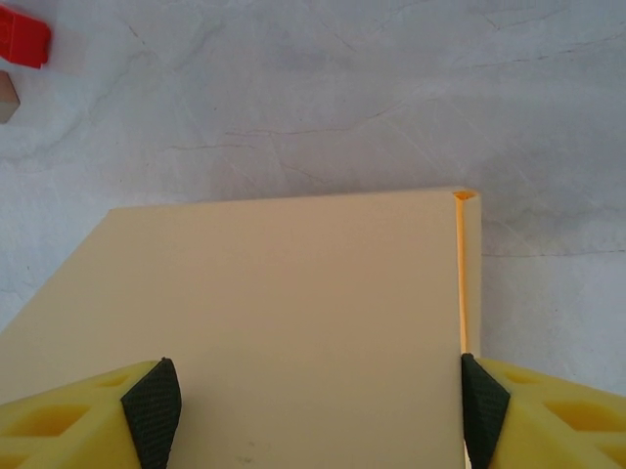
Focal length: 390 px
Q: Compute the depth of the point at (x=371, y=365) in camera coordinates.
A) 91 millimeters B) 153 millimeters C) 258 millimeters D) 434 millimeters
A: A) 91 millimeters
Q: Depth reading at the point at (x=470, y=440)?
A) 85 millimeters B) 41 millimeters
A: A) 85 millimeters
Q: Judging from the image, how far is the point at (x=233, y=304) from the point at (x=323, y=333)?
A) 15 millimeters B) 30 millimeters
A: B) 30 millimeters
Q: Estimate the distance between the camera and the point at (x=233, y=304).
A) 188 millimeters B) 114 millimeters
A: B) 114 millimeters
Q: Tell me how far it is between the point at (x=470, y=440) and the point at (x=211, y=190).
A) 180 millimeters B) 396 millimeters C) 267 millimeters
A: A) 180 millimeters
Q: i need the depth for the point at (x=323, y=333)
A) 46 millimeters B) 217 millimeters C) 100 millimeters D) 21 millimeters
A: C) 100 millimeters
